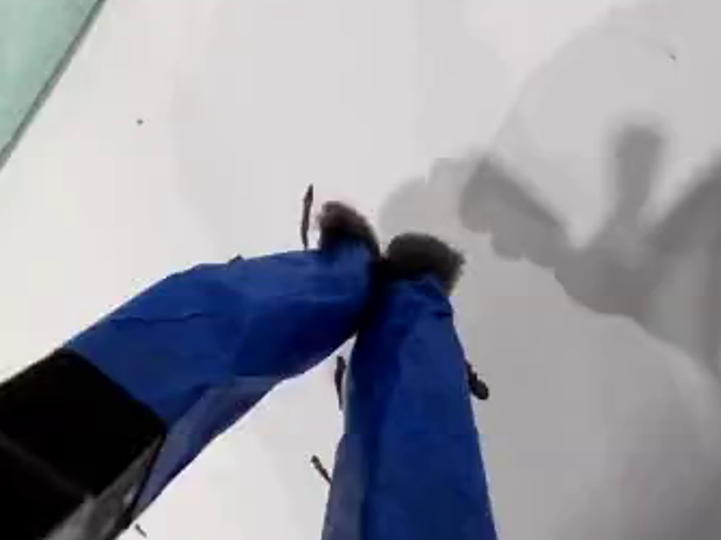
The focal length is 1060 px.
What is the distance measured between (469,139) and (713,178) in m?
0.038

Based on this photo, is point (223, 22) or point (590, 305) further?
point (223, 22)

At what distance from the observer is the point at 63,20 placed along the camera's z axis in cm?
22.6

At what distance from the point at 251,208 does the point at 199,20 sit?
36 millimetres

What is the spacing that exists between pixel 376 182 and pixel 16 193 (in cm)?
11.0

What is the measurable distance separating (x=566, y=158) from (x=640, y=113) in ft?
0.041

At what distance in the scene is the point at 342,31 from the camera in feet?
0.584

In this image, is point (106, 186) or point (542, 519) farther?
point (106, 186)

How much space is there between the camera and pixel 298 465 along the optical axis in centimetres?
19.6

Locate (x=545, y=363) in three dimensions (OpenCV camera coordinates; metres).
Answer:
(0.028, 0.014, 0.160)

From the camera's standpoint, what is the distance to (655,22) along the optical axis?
144 mm

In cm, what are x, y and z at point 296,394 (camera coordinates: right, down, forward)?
(-1.2, 2.3, 19.4)

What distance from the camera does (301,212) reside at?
0.617 feet

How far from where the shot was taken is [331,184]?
0.600 feet

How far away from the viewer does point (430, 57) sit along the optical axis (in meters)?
0.167

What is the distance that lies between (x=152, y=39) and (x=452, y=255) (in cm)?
8.4

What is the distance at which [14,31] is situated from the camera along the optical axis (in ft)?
0.771

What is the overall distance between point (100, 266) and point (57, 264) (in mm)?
17

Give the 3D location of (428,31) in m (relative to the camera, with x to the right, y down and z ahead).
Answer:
(0.010, -0.036, 0.167)

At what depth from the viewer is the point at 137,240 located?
0.727 ft

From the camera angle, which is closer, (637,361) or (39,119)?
(637,361)
